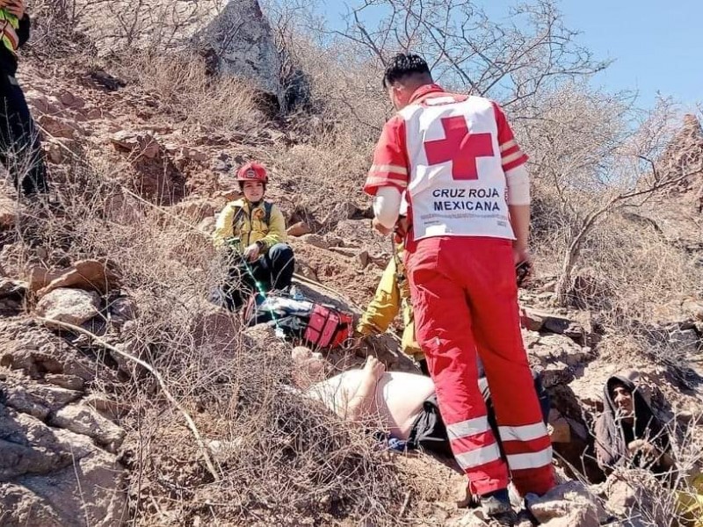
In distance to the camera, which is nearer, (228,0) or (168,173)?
(168,173)

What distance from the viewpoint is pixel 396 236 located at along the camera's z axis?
2.96 m

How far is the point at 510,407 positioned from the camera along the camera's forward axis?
2469 millimetres

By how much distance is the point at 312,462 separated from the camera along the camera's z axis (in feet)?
8.22

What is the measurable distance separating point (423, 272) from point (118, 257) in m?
1.67

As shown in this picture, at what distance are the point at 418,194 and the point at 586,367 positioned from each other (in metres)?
3.13

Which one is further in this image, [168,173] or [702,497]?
[168,173]

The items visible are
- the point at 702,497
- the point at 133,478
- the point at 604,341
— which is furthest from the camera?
the point at 604,341

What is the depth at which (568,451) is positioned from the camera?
4168 millimetres

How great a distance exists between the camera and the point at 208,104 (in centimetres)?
771

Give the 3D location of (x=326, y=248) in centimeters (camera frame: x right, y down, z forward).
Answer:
(-23, -14, 595)

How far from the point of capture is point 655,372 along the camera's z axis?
5.24 meters

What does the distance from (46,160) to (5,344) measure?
2.43 metres

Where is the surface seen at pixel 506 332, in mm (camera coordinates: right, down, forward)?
(602, 268, 2486)

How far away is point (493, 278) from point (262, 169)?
2812 mm

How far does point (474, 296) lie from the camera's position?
2.47 metres

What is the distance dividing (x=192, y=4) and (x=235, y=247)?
5915 millimetres

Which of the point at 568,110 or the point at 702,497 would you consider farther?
the point at 568,110

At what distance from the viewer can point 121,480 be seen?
2230 millimetres

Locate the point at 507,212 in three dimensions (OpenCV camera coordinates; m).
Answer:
(0.65, -0.21, 2.65)

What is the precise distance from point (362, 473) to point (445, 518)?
37cm

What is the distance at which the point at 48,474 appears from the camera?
2.14 metres

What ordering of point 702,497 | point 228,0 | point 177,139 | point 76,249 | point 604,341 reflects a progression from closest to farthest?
point 702,497, point 76,249, point 604,341, point 177,139, point 228,0
